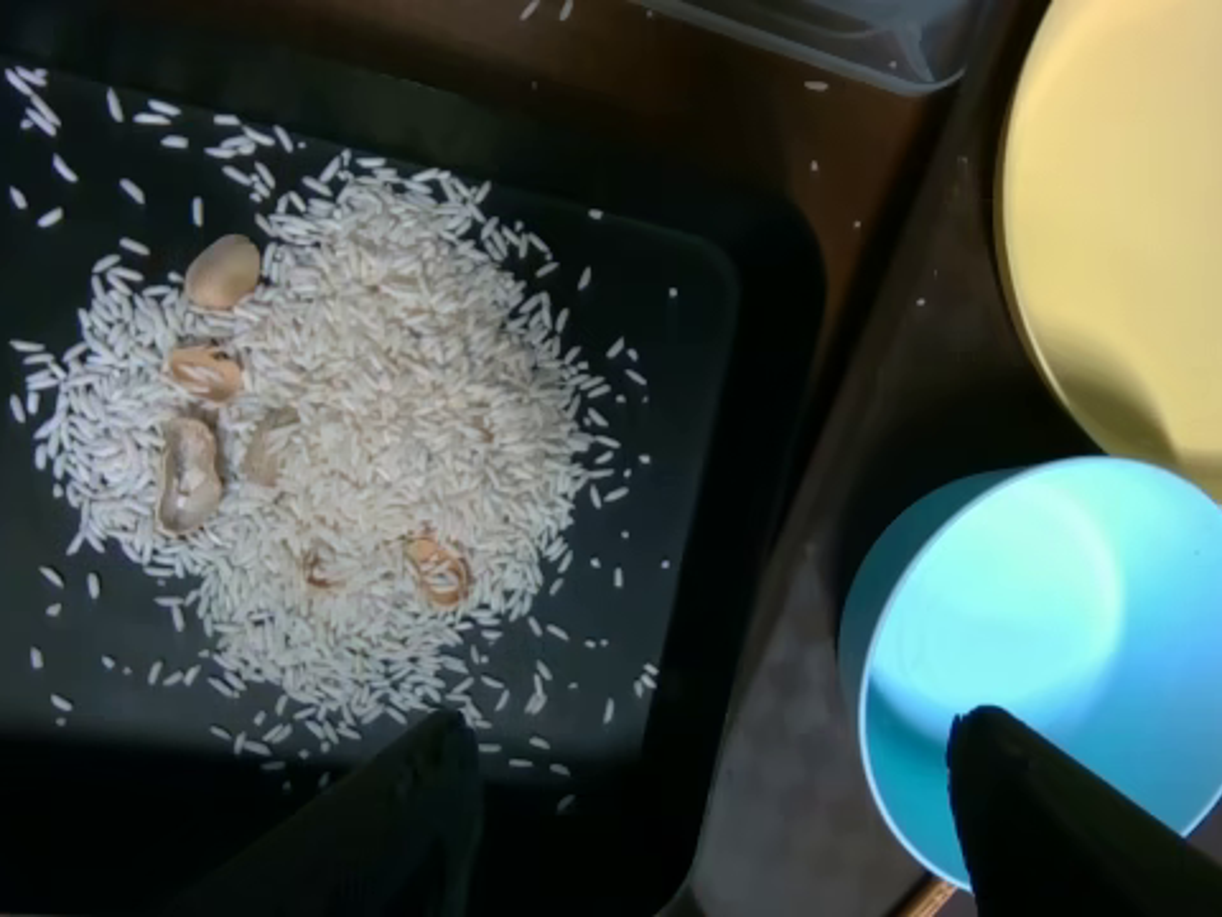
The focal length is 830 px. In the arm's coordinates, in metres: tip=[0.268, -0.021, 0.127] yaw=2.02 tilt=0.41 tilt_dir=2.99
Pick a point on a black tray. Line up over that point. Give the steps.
Black tray: pixel (72, 816)
Spot straight below the gripper: (588, 524)
Error right in the picture ≈ -0.126 m
Error up in the picture ≈ -0.067 m
Picture right, in the arm's axes = (cos(yaw), sin(yaw)) = (cos(2.02), sin(2.02)) = (-0.434, 0.901)
Picture up, in the arm's axes = (-sin(yaw), cos(yaw)) = (-0.901, -0.434)
Move = error right × picture right + error up × picture up = -0.126 × (-0.434, 0.901) + (-0.067) × (-0.901, -0.434) = (0.115, -0.084) m
New position = tip + move = (0.268, -0.021) + (0.115, -0.084) = (0.383, -0.105) m
Distance to move = √(0.115² + (-0.084)²) = 0.142 m
Lined up to begin with (within 0.02 m)? 0.142 ≥ 0.02, so no
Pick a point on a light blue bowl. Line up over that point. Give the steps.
Light blue bowl: pixel (1055, 594)
Spot straight below the gripper: (588, 524)
Error right in the picture ≈ 0.144 m
Error up in the picture ≈ -0.027 m
Picture right, in the arm's axes = (cos(yaw), sin(yaw)) = (cos(2.02), sin(2.02)) = (-0.434, 0.901)
Picture up, in the arm's axes = (-sin(yaw), cos(yaw)) = (-0.901, -0.434)
Move = error right × picture right + error up × picture up = 0.144 × (-0.434, 0.901) + (-0.027) × (-0.901, -0.434) = (-0.038, 0.141) m
New position = tip + move = (0.268, -0.021) + (-0.038, 0.141) = (0.230, 0.120) m
Distance to move = √((-0.038)² + 0.141²) = 0.146 m
Lined up to begin with (within 0.02 m)? 0.146 ≥ 0.02, so no
